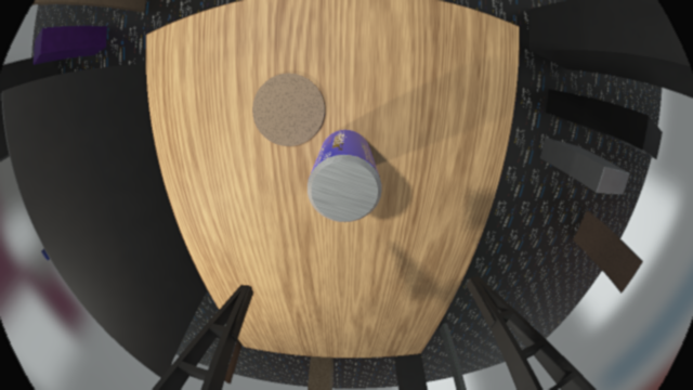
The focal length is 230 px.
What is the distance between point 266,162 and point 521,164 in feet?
5.140

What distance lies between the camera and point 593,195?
4.275 ft

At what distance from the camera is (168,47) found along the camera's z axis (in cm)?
22.2

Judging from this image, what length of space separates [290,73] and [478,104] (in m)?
0.258

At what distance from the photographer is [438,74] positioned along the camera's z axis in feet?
0.835

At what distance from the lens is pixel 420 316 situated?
1.591 ft

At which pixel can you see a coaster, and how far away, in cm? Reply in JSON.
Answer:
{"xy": [288, 109], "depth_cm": 27.5}

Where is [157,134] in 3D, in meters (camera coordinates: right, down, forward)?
(-0.320, -0.102, 0.284)

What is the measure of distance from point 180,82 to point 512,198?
1.794 metres

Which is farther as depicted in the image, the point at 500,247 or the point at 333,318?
the point at 500,247

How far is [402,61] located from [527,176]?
61.10 inches

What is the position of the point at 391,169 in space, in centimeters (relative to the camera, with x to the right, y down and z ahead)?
(6.3, -3.6, 31.6)

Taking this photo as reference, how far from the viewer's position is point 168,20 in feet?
2.563

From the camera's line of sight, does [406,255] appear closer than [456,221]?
No

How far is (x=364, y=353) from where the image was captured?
1.903 ft

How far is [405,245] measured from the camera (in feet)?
1.241

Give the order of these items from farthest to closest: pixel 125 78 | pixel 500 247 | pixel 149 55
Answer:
pixel 500 247
pixel 125 78
pixel 149 55

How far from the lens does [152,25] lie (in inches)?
30.51

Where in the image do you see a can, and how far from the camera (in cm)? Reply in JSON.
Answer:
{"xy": [344, 177], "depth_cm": 19.1}
